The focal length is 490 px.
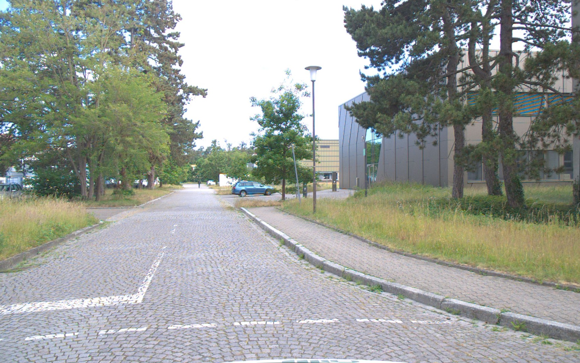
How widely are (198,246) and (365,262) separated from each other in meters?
4.38

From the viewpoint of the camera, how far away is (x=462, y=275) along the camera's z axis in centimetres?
773

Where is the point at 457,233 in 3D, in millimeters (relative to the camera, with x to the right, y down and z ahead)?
(3239, 1051, 9695)

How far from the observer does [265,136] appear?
28.8 meters

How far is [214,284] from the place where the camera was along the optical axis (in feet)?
24.4

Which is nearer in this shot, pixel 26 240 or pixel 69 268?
pixel 69 268

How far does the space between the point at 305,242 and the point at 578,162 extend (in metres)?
16.8

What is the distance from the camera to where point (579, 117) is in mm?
15351

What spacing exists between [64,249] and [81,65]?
21.1 metres

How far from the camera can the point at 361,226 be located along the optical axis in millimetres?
13364

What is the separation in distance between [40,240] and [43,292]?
6.15 metres

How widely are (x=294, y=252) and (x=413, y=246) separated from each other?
281cm

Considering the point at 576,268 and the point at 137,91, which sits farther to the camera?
the point at 137,91

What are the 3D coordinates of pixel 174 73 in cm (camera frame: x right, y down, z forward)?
(-1115, -927, 4507)

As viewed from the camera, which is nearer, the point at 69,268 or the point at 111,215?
the point at 69,268

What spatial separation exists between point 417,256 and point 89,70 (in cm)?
2681

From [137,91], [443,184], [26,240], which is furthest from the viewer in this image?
[443,184]

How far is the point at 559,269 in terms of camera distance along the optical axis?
738 cm

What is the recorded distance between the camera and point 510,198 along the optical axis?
21640 millimetres

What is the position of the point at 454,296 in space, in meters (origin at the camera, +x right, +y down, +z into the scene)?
(2.18, 1.53, 6.65)

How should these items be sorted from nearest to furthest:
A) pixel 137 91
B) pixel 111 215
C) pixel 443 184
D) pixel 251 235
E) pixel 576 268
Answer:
1. pixel 576 268
2. pixel 251 235
3. pixel 111 215
4. pixel 137 91
5. pixel 443 184

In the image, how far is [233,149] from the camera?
2427 inches

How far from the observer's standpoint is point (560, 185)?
3522cm
